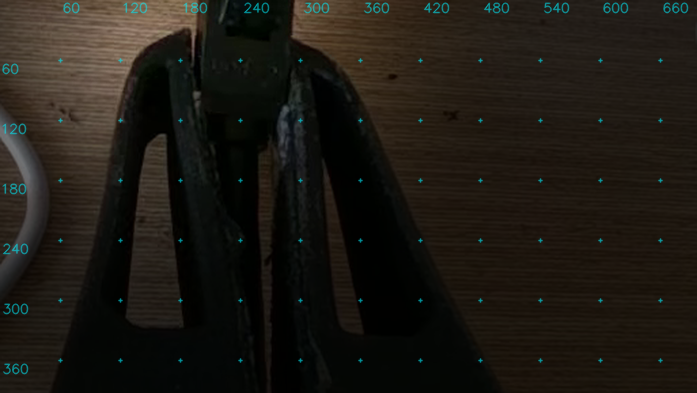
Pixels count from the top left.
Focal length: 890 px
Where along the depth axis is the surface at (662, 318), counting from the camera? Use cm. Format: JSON {"estimate_cm": 14.1}
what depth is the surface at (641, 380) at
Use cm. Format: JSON {"estimate_cm": 13.7}
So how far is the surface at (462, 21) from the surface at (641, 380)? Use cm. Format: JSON {"estimate_cm": 5.8}
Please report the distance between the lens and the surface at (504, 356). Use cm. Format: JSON {"estimate_cm": 13.2}
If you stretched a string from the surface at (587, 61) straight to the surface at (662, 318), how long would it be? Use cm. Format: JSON {"estimate_cm": 4.0}
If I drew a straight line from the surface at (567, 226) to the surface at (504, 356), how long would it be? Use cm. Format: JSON {"estimate_cm": 2.3}
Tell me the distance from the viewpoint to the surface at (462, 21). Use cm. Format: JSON {"estimate_cm": 14.5}
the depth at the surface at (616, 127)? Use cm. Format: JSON {"estimate_cm": 14.8}
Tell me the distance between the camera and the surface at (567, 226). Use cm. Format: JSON {"estimate_cm": 14.1}
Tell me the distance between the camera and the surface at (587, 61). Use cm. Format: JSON {"estimate_cm": 15.0}
